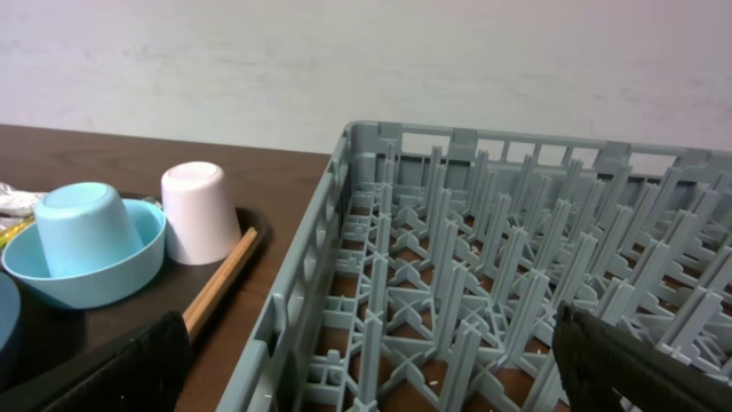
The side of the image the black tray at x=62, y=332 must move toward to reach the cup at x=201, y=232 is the right.
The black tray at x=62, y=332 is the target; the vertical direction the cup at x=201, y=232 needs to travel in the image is down.
